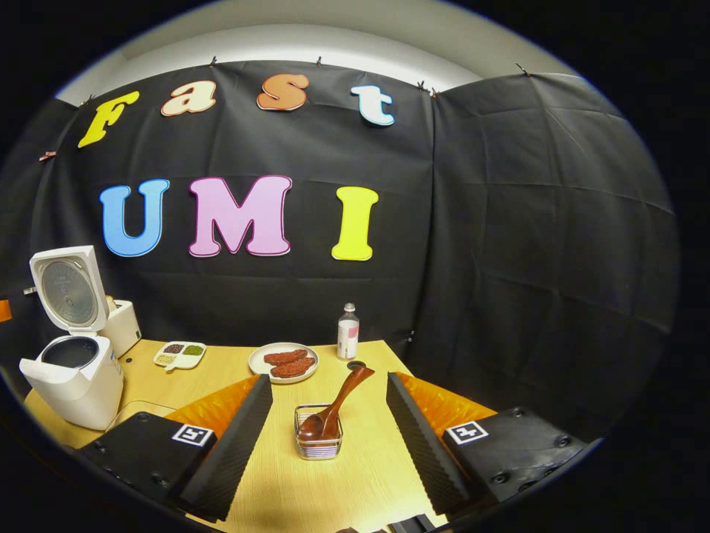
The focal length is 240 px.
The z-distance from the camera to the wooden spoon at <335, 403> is 0.32 m.
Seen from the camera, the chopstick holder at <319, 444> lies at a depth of 0.25 m.
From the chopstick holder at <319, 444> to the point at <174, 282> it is 0.73 m.
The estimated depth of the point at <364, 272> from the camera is 0.92 m.
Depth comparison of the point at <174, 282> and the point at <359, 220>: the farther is the point at <359, 220>.
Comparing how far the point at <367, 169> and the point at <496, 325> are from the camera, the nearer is the point at <496, 325>.
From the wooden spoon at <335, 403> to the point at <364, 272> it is 0.64 m.
